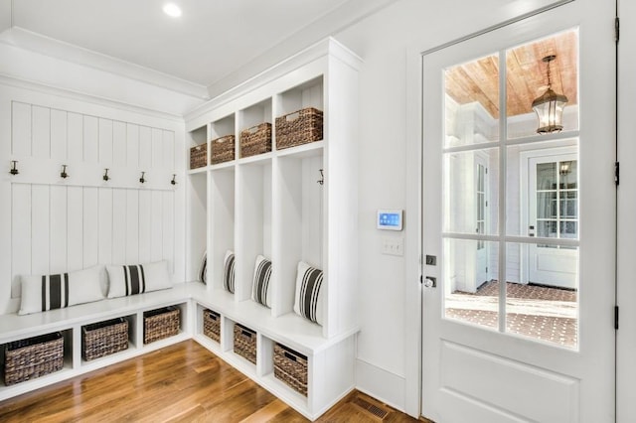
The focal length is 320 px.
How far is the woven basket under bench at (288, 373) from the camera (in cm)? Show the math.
Endpoints: (275, 343), (306, 396)
Actual size ≈ 42.3 cm
Apparent size = √((306 - 275)² + (396 - 343)²) = 61 px
Distance from the camera = focal length × actual size / apparent size = 320 × 42.3 / 61 = 221.9 cm
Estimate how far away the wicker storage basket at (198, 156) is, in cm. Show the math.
Endpoints: (198, 144), (198, 168)
Actual size ≈ 24.7 cm
Apparent size = 168 - 144 = 24 px
Distance from the camera = focal length × actual size / apparent size = 320 × 24.7 / 24 = 329.3 cm
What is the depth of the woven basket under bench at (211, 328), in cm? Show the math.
Endpoints: (204, 309), (219, 343)
Actual size ≈ 34.6 cm
Apparent size = √((219 - 204)² + (343 - 309)²) = 37 px
Distance from the camera = focal length × actual size / apparent size = 320 × 34.6 / 37 = 299.2 cm
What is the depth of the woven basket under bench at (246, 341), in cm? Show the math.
Endpoints: (235, 323), (254, 364)
Actual size ≈ 36.3 cm
Apparent size = √((254 - 235)² + (364 - 323)²) = 45 px
Distance from the camera = focal length × actual size / apparent size = 320 × 36.3 / 45 = 258.1 cm
